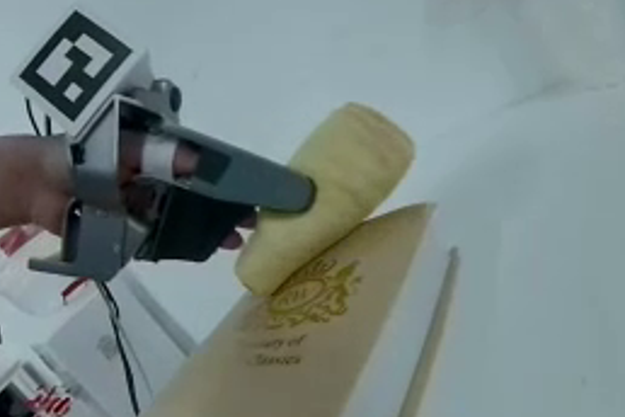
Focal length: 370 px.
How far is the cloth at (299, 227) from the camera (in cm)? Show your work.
Physical size ≈ 15.1 cm
Edge pixels: (248, 292), (387, 117)
Size in the image = √((387 − 248)² + (292 − 117)²) = 223 px
Depth = focal length × physical size ÷ size in the image = 370 × 15.1 ÷ 223 = 25.1 cm
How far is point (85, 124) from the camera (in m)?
0.170
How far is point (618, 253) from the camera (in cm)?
16.1
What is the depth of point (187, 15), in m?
0.566
